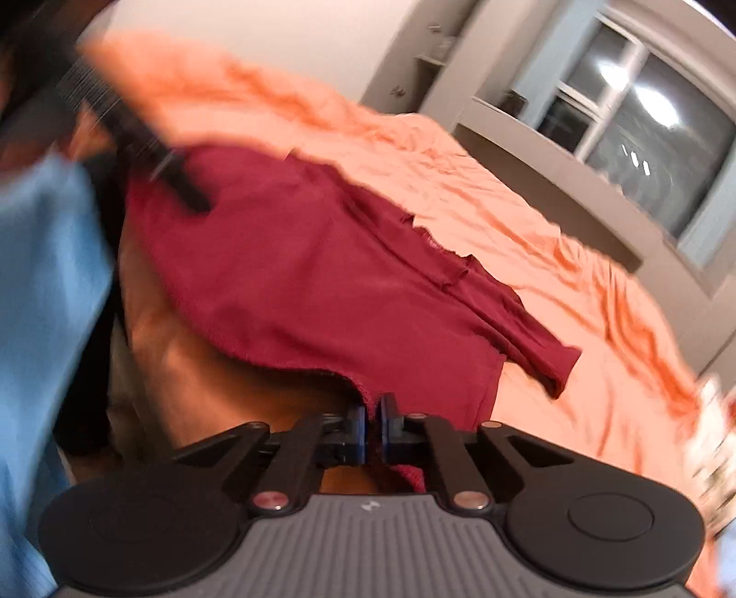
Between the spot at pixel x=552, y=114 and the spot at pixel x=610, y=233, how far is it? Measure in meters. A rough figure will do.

I get 1.1 m.

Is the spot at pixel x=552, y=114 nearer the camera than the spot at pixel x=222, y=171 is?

no

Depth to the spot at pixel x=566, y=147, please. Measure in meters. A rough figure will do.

2.1 m, roughly.

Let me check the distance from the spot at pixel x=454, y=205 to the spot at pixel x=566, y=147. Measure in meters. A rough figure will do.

Close to 1.9 m.

